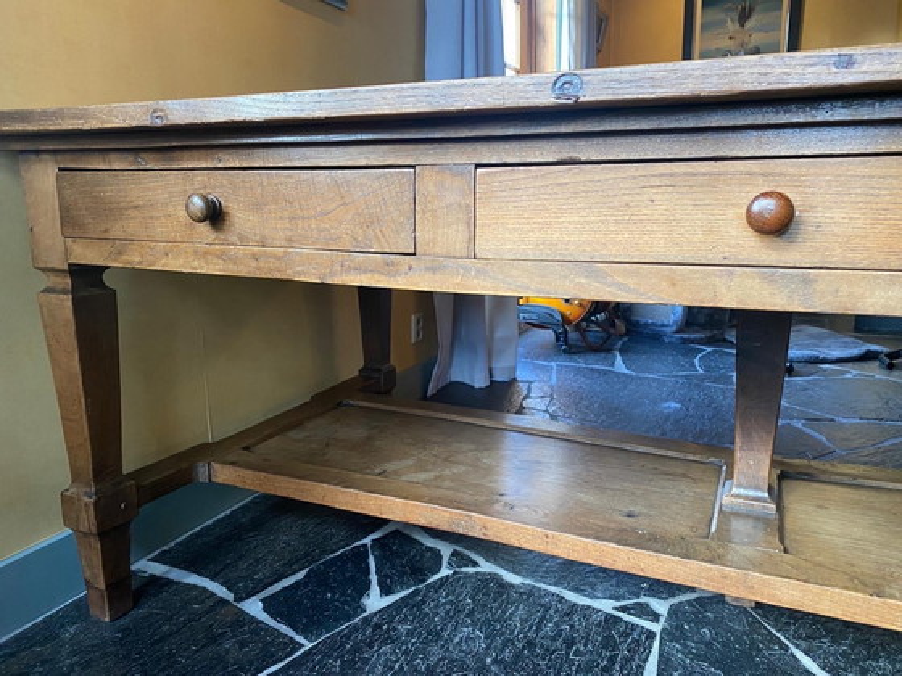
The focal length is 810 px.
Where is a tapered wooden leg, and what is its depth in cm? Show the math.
Position in the image: (91, 432)
Endpoints: (74, 267), (113, 618)
Size in pixels = sqrt((113 - 74)^2 + (618 - 267)^2) = 353 px
True size ≈ 57.8 cm
Depth = focal length * true size / size in pixels = 810 * 57.8 / 353 = 132.6 cm
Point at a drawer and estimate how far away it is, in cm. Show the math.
Position in the image: (695, 211)
Endpoints: (479, 214), (901, 211)
Size in pixels = sqrt((901 - 479)^2 + (214 - 211)^2) = 422 px
True size ≈ 47.0 cm
Depth = focal length * true size / size in pixels = 810 * 47.0 / 422 = 90.2 cm
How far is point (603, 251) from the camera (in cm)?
94.5
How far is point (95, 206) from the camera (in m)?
1.215
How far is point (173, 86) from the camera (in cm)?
154.1
